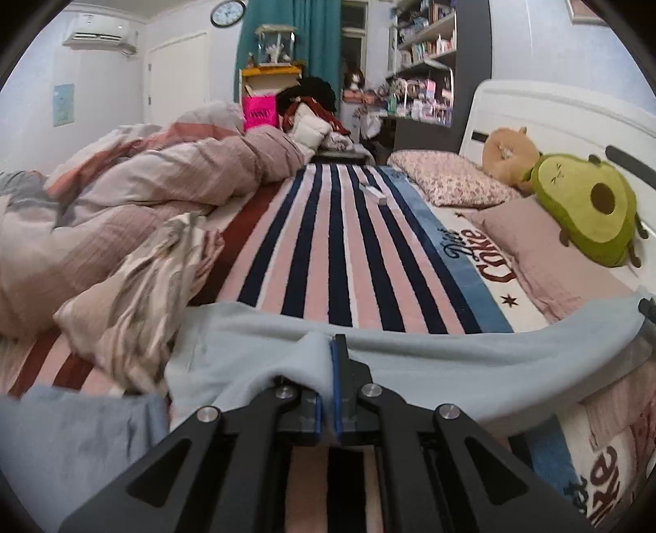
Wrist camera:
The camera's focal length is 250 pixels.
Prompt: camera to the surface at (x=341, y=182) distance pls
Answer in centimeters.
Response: 87.8 centimeters

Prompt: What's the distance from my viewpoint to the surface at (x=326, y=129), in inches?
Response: 62.7 inches

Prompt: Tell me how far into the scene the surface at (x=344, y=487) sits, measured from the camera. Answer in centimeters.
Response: 16.1 centimeters

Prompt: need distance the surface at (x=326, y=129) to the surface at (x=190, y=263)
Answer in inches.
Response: 65.3 inches

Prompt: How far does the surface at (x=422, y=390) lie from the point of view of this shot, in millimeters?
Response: 235 millimeters

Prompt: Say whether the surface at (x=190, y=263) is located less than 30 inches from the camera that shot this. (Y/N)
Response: Y

